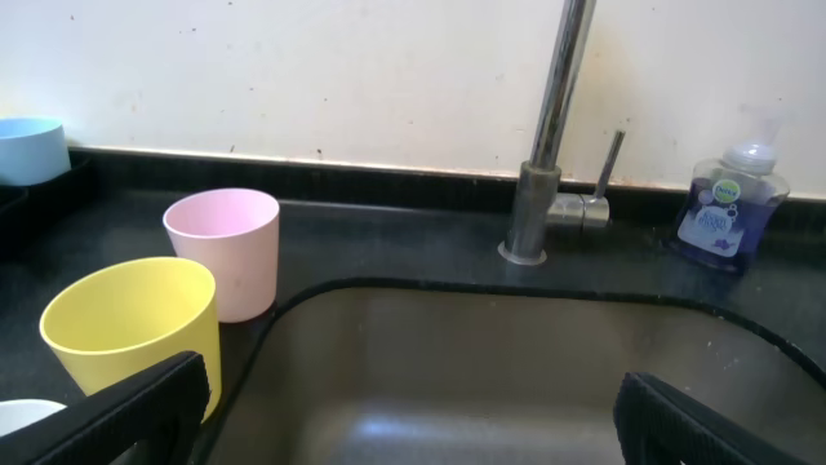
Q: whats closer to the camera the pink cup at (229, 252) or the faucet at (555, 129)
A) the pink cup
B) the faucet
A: A)
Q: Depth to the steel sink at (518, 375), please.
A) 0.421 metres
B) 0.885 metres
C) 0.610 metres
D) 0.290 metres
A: A)
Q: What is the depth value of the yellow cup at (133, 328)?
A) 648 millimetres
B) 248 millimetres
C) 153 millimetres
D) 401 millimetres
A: B)
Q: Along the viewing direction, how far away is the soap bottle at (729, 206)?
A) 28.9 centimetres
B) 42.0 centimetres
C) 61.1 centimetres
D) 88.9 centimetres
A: B)
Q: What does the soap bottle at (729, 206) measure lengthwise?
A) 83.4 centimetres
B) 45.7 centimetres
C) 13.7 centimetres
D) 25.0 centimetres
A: C)
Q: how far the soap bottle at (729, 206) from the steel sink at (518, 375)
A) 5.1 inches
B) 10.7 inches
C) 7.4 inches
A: B)
